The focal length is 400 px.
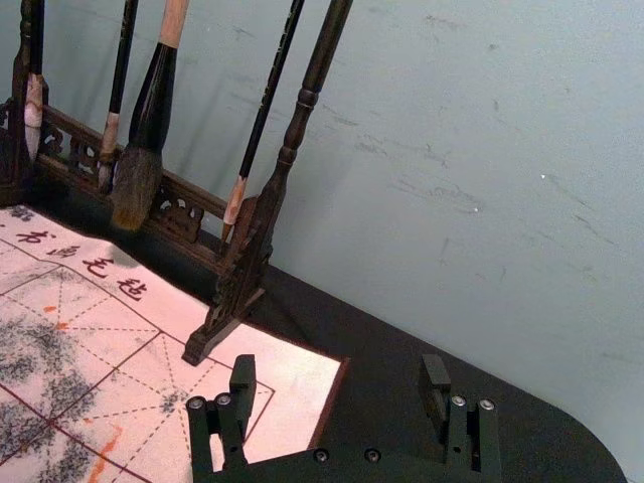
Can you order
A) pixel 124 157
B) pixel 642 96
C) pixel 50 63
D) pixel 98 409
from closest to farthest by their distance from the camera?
pixel 98 409
pixel 124 157
pixel 642 96
pixel 50 63

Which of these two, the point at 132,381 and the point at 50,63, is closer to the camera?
the point at 132,381

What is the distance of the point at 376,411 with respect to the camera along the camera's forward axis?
1.039 ft

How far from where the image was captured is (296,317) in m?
0.381

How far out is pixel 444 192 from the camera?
37.7 centimetres

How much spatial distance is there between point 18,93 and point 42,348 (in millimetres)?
221

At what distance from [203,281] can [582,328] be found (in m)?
0.370

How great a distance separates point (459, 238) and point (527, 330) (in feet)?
0.391

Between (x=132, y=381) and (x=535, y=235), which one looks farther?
(x=535, y=235)

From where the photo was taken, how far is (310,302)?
412 millimetres

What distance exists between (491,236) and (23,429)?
0.381 m

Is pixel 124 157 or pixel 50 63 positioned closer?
pixel 124 157

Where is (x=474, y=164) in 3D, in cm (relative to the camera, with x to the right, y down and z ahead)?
(14.2, -7.1, 36.2)

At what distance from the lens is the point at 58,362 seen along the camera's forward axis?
25.2 centimetres

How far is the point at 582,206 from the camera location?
34.9cm

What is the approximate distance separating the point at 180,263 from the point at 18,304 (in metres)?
0.136

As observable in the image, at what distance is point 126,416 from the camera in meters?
0.241

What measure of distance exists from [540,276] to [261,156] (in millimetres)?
302

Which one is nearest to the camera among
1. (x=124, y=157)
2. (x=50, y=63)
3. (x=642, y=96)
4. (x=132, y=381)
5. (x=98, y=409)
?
(x=98, y=409)

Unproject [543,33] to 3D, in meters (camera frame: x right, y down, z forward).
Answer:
(0.180, -0.167, 0.315)

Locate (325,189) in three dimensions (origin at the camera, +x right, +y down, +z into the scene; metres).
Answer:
(0.006, -0.053, 0.406)

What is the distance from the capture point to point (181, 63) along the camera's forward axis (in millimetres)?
408

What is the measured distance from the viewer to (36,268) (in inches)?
12.36
